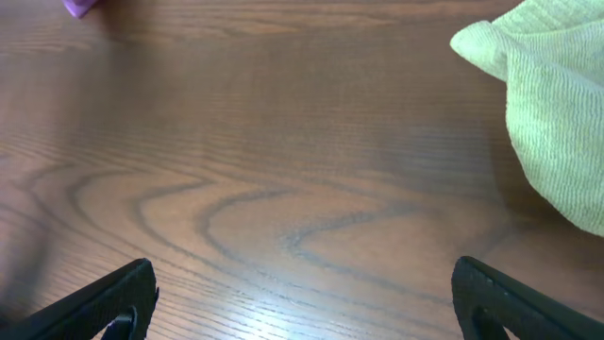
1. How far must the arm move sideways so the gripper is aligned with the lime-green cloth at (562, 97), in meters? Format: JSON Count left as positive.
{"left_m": -0.156}
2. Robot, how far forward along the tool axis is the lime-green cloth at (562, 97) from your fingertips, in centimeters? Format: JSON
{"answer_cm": 11.0}
